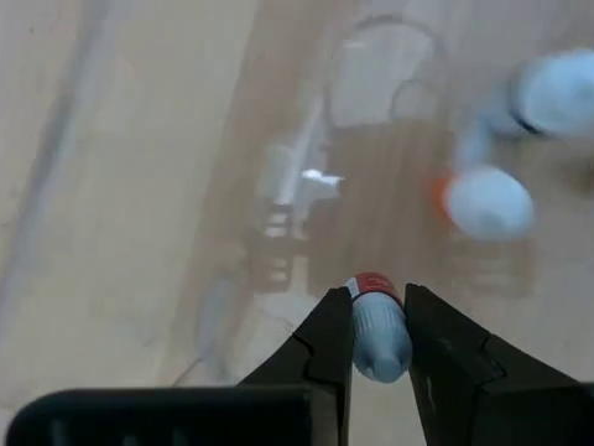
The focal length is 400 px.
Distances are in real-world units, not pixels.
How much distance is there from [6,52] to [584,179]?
0.18 metres

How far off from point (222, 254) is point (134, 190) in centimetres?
3.5

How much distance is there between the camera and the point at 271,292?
0.13 meters

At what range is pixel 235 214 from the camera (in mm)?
131

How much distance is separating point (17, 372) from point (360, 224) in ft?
0.44

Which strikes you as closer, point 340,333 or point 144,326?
point 340,333

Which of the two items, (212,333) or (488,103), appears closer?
(488,103)

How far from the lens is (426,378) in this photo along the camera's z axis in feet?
0.26

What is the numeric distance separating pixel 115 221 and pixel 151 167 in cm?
2.2

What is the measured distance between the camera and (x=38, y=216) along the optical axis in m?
0.14

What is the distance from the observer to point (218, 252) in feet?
0.44

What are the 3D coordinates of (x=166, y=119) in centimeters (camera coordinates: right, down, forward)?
(-4.0, -3.2, 13.0)

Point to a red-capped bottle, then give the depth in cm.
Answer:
[379, 335], 8.4 cm

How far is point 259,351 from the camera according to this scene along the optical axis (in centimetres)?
13.7

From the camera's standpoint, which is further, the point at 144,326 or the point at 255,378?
the point at 144,326

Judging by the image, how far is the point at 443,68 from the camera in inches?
4.52

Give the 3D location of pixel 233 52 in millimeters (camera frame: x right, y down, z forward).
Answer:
(-19, -51, 123)

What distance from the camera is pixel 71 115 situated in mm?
134
